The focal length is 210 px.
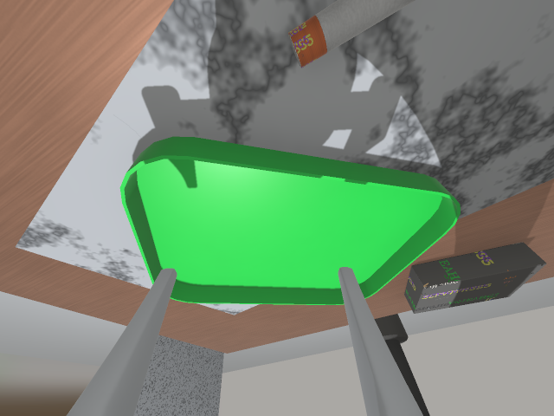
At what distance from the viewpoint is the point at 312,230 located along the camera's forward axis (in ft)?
0.622

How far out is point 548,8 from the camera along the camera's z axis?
0.096m

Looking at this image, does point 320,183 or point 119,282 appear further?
point 119,282

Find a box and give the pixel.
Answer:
(471, 277)

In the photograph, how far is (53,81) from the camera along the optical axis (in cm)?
10.2

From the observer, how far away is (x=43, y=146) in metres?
0.124

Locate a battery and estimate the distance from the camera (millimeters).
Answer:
(338,26), 84 millimeters

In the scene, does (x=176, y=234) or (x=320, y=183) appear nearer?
(x=320, y=183)

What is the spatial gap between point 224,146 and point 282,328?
0.362 meters

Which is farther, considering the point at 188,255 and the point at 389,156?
the point at 188,255

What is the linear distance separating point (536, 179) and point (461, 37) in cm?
15.0

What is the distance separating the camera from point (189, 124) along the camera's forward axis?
0.395ft

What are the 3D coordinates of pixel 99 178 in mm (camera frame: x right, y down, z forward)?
(-117, -20, 140)

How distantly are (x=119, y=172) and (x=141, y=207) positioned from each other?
0.027m

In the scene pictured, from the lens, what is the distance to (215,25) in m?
0.092

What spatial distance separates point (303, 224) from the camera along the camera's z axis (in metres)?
0.184

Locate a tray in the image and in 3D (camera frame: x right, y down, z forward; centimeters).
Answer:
(276,221), at (0.0, 1.1, 17.8)

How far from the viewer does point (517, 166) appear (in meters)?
0.160

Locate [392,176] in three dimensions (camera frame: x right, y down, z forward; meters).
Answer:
(0.078, -0.021, 0.145)

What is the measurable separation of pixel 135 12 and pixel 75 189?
0.118 m
